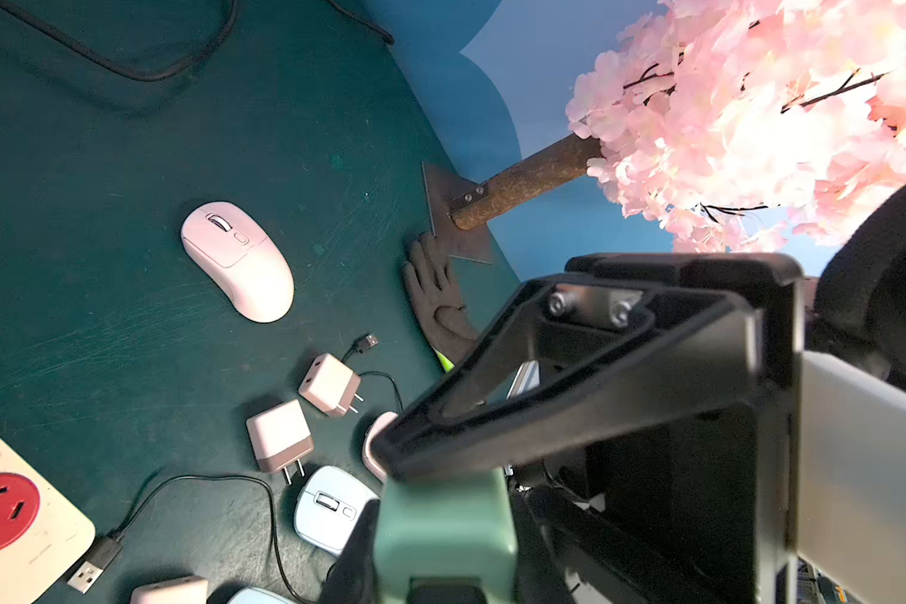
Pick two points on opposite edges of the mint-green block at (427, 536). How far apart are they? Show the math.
Real size ≈ 2.7 cm
Edge pixels: (372, 536), (516, 536)
Size in the image = 516 - 372 = 144 px
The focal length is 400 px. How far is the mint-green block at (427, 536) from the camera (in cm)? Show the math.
Distance from the camera = focal length × real size / size in the image = 400 × 2.7 / 144 = 7.5 cm
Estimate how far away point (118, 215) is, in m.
0.310
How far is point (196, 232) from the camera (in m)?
0.327
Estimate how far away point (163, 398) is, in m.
0.300
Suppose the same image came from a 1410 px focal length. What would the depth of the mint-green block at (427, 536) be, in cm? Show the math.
Distance from the camera = focal length × real size / size in the image = 1410 × 2.7 / 144 = 26.4 cm
